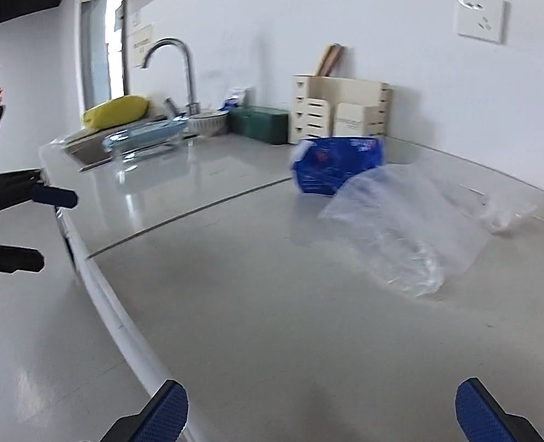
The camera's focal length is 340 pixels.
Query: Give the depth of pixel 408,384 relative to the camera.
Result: Around 7.4 inches.
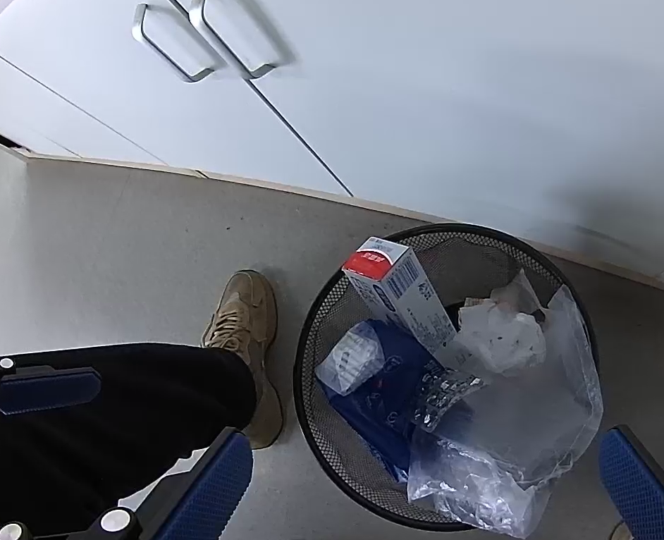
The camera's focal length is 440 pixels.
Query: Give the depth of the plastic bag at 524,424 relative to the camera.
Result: Around 11.3 inches.
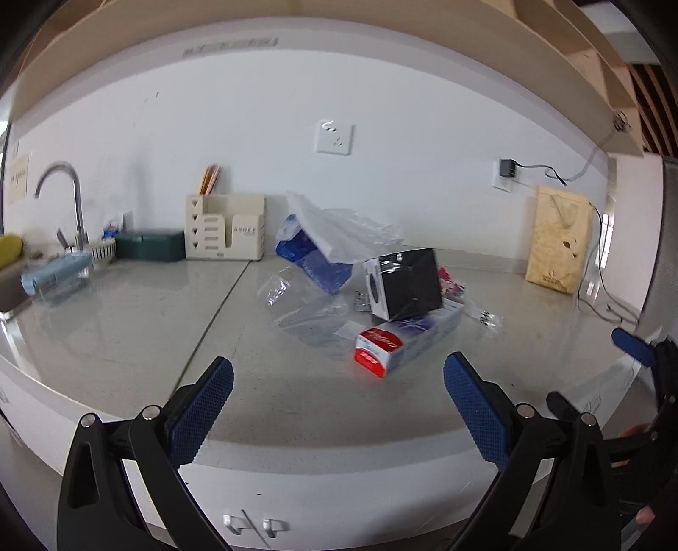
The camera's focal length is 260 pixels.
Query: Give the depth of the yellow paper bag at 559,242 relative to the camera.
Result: Around 25.5 inches.
